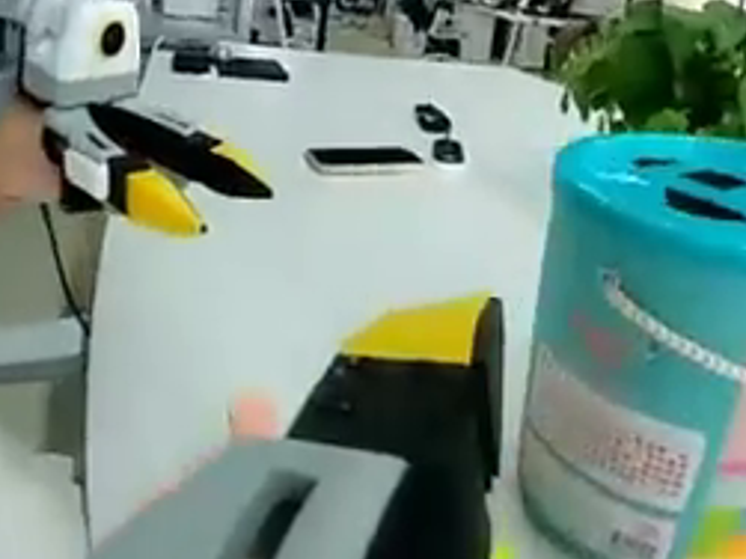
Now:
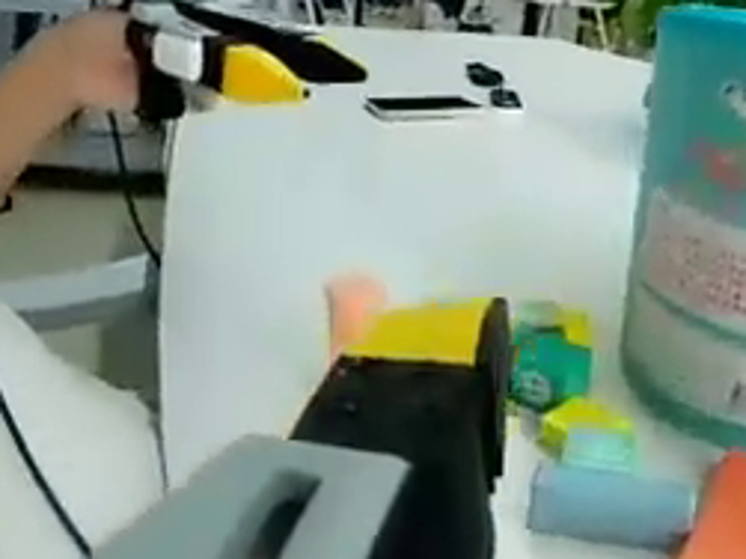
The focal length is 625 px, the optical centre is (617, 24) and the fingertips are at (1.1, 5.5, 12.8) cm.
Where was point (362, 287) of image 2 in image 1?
[260, 410]
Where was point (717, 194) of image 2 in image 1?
[597, 369]
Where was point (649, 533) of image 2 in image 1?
out of view
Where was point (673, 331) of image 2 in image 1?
[557, 474]
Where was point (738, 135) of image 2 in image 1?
[614, 322]
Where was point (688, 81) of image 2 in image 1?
[572, 259]
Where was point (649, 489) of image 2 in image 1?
out of view
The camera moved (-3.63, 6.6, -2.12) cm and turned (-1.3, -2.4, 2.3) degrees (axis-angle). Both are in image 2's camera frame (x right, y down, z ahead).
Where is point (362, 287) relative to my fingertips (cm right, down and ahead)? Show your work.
Match in image 1: (260, 410)
Lens distortion: too large to triangulate
Estimated depth ≈ 25.0 cm
Right of the camera ≈ -11.6 cm
Down from the camera ≈ 12.0 cm
From the fingertips = (right, down, depth) - fingertips = (-11.6, 12.0, 25.0) - (1.1, 5.5, 12.8) = (-12.7, 6.5, 12.2) cm
Between the fingers? no
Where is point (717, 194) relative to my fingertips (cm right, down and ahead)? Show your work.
Match in image 1: (597, 369)
Lens distortion: too large to triangulate
Estimated depth ≈ 25.4 cm
Right of the camera ≈ 4.2 cm
Down from the camera ≈ 7.2 cm
From the fingertips = (right, down, depth) - fingertips = (4.2, 7.2, 25.4) - (1.1, 5.5, 12.8) = (3.1, 1.7, 12.6) cm
Between the fingers? no
